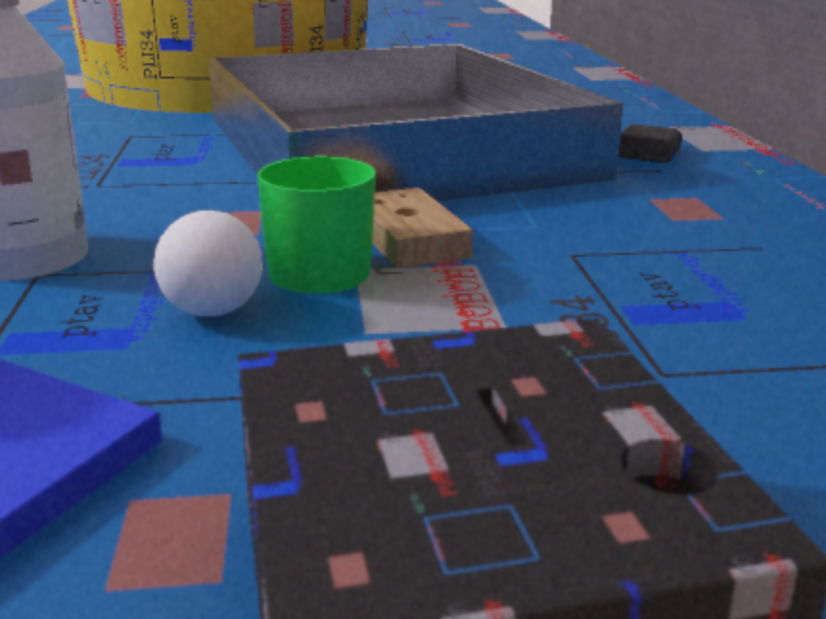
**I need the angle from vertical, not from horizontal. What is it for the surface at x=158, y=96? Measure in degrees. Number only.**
5

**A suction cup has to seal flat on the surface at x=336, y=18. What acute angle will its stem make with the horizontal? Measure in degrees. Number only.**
3

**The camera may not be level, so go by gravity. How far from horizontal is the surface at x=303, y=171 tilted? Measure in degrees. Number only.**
89

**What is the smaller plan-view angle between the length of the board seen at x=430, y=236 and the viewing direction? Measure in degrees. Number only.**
22

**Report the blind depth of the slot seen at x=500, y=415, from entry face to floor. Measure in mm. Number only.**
4

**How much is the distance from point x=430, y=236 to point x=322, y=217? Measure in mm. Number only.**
63

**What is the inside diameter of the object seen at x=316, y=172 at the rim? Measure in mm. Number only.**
49

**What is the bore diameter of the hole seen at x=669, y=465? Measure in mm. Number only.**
20

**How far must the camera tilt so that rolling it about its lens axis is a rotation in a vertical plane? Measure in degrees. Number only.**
26

